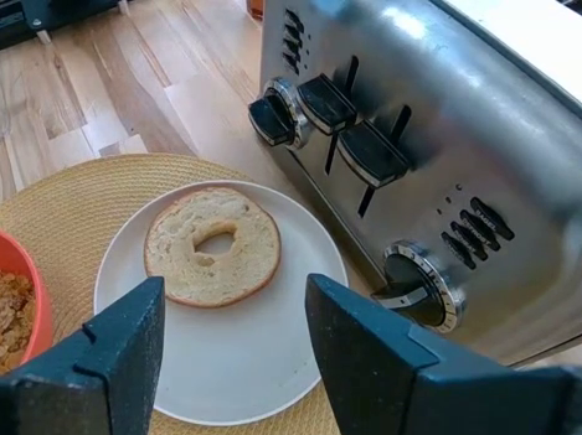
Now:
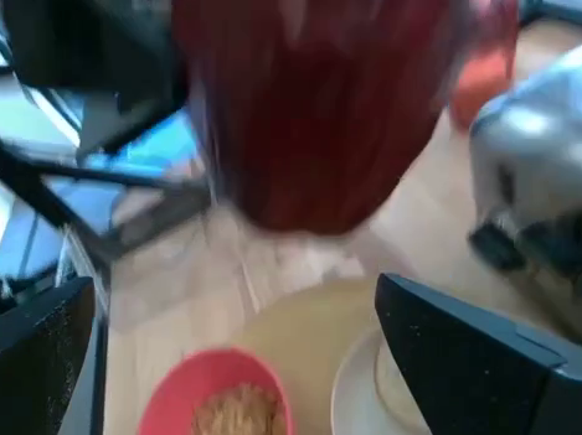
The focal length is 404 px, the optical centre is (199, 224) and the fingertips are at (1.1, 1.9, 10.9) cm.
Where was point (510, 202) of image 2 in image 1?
[294, 70]
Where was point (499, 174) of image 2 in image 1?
[286, 29]
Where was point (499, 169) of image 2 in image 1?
[287, 21]
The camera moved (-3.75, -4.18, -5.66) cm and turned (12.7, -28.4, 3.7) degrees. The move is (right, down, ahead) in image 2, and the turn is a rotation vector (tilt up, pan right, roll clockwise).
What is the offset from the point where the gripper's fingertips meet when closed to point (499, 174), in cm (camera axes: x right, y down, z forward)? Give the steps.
Match in image 1: (286, 29)
Lens distortion: small
Corrected for the turn = (286, 29) rotated by (-12.7, 28.4, -3.7) degrees = (509, 84)
Shift in y = 84 - 174 = -90 px
Pixels from centre = 84 - 224 = -140 px
Depth = (focal length * move down - pixels from centre * move ahead) / shift = (404 * (-4.18) - (-140) * (-5.66)) / (-90) = (-1688.72 - 792.4) / (-90) = -2481.12 / (-90) = 27.6 cm
Right of the camera ≈ 20.8 cm
Down from the camera ≈ -3.5 cm
Offset = (right, down, depth) - fingertips = (20.8, -3.5, 27.6) - (1.1, 1.9, 10.9) = (19.7, -5.4, 16.7) cm
Between the fingers? no
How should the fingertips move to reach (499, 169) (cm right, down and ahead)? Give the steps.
Match in image 1: (287, 21)
Lens distortion: small
Corrected for the turn = (287, 21) rotated by (-12.7, 28.4, -3.7) degrees = (509, 76)
Shift in y = 76 - 169 = -93 px
Pixels from centre = 76 - 224 = -148 px
Depth = (focal length * move down - pixels from centre * move ahead) / shift = (404 * (-4.18) - (-148) * (-5.66)) / (-93) = (-1688.72 - 837.68) / (-93) = -2526.4 / (-93) = 27.2 cm
Right of the camera ≈ 20.5 cm
Down from the camera ≈ -3.8 cm
Offset = (right, down, depth) - fingertips = (20.5, -3.8, 27.2) - (1.1, 1.9, 10.9) = (19.4, -5.7, 16.3) cm
Between the fingers? no
